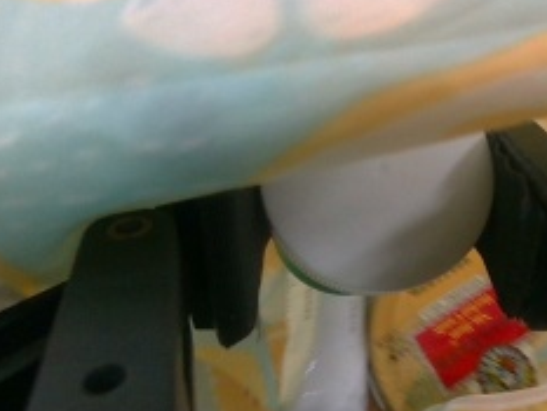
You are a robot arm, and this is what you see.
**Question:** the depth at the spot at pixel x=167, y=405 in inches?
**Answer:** Somewhere near 2.0 inches.

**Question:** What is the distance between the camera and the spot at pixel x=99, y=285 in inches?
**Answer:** Estimated at 2.6 inches.

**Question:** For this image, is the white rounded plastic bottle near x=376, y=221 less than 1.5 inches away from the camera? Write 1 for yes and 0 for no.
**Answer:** 0

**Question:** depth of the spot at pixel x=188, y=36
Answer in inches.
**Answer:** 2.9 inches, roughly.

